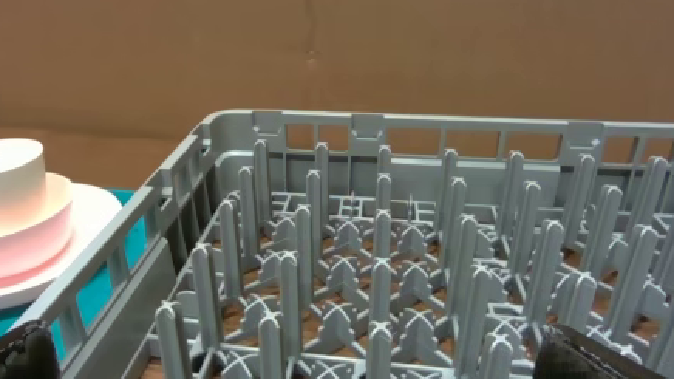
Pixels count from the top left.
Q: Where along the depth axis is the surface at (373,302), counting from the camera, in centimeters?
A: 33.4 centimeters.
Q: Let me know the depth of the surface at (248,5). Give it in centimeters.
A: 57.4 centimeters.
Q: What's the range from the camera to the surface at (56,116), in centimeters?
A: 70.8 centimeters.
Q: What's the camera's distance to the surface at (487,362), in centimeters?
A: 24.0 centimeters.
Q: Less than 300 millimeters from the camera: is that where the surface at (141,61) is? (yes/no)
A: No.
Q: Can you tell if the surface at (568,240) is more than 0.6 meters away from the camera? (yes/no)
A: No.
